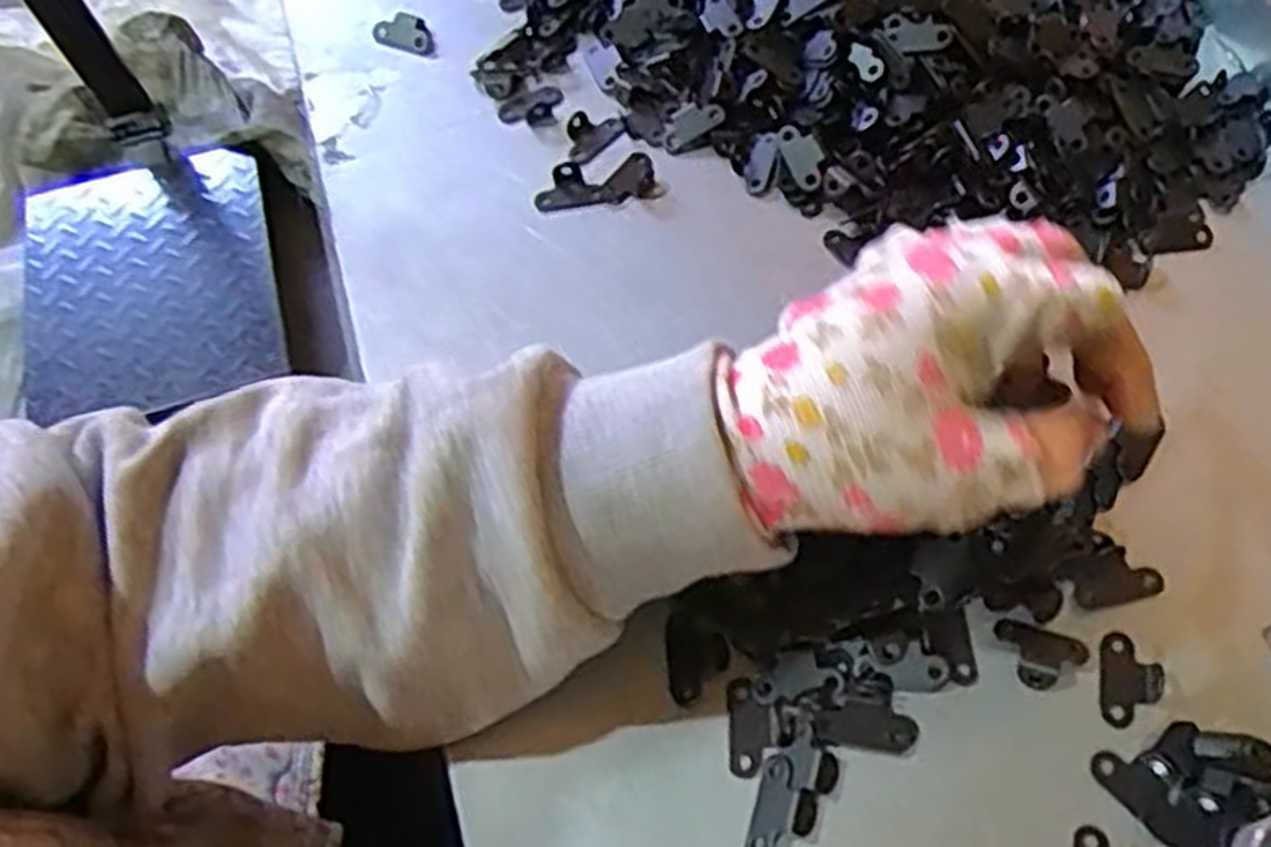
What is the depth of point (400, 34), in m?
0.474
